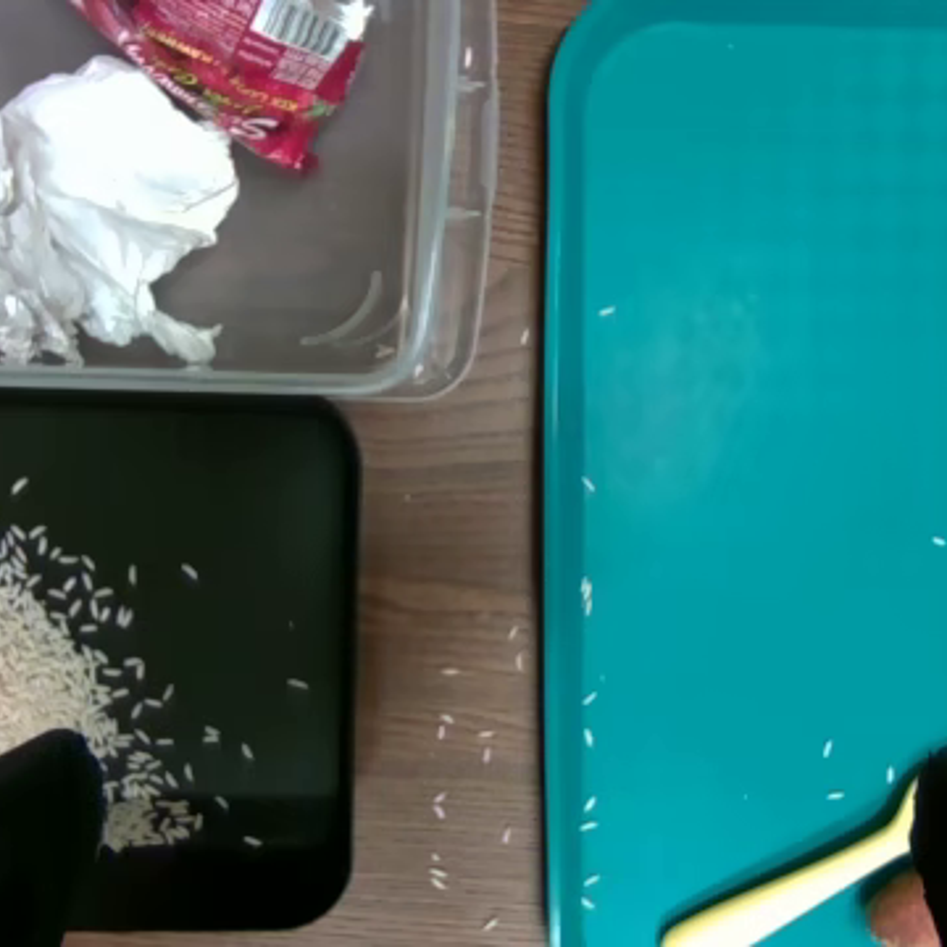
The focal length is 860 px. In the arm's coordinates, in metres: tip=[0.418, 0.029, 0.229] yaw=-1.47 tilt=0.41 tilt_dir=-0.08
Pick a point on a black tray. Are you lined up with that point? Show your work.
Black tray: pixel (206, 482)
Spot straight below the gripper: (458, 532)
Error right in the picture ≈ -0.094 m
Error up in the picture ≈ 0.019 m
Picture right, in the arm's axes = (cos(yaw), sin(yaw)) = (cos(-1.47), sin(-1.47)) = (0.101, -0.995)
Picture up, in the arm's axes = (-sin(yaw), cos(yaw)) = (0.995, 0.101)
Move = error right × picture right + error up × picture up = -0.094 × (0.101, -0.995) + 0.019 × (0.995, 0.101) = (0.009, 0.095) m
New position = tip + move = (0.418, 0.029) + (0.009, 0.095) = (0.427, 0.124) m
Length of the move = √(0.009² + 0.095²) = 0.095 m
Lined up (within 0.02 m)? 0.095 ≥ 0.02, so no
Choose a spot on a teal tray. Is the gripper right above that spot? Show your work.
Teal tray: pixel (937, 222)
Spot straight below the gripper: (458, 532)
Error right in the picture ≈ 0.183 m
Error up in the picture ≈ 0.121 m
Picture right, in the arm's axes = (cos(yaw), sin(yaw)) = (cos(-1.47), sin(-1.47)) = (0.101, -0.995)
Picture up, in the arm's axes = (-sin(yaw), cos(yaw)) = (0.995, 0.101)
Move = error right × picture right + error up × picture up = 0.183 × (0.101, -0.995) + 0.121 × (0.995, 0.101) = (0.139, -0.170) m
New position = tip + move = (0.418, 0.029) + (0.139, -0.170) = (0.557, -0.141) m
Length of the move = √(0.139² + (-0.170)²) = 0.220 m
Lined up (within 0.02 m)? 0.220 ≥ 0.02, so no
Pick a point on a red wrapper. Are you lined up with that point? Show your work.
Red wrapper: pixel (253, 61)
Spot straight below the gripper: (458, 532)
Error right in the picture ≈ -0.072 m
Error up in the picture ≈ 0.164 m
Picture right, in the arm's axes = (cos(yaw), sin(yaw)) = (cos(-1.47), sin(-1.47)) = (0.101, -0.995)
Picture up, in the arm's axes = (-sin(yaw), cos(yaw)) = (0.995, 0.101)
Move = error right × picture right + error up × picture up = -0.072 × (0.101, -0.995) + 0.164 × (0.995, 0.101) = (0.156, 0.088) m
New position = tip + move = (0.418, 0.029) + (0.156, 0.088) = (0.574, 0.117) m
Length of the move = √(0.156² + 0.088²) = 0.179 m
Lined up (within 0.02 m)? 0.179 ≥ 0.02, so no
